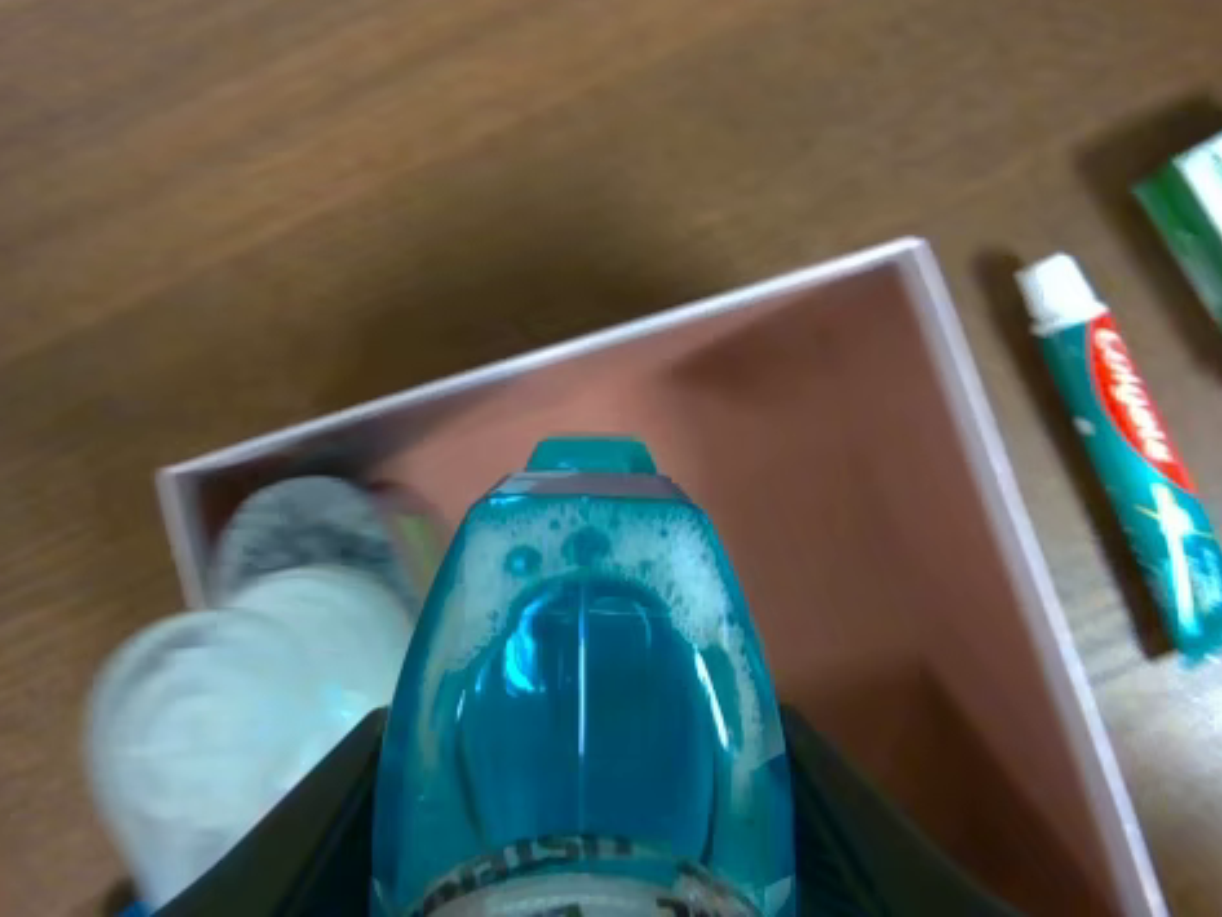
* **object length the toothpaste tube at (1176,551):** 14 centimetres
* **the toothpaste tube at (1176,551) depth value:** 27 centimetres
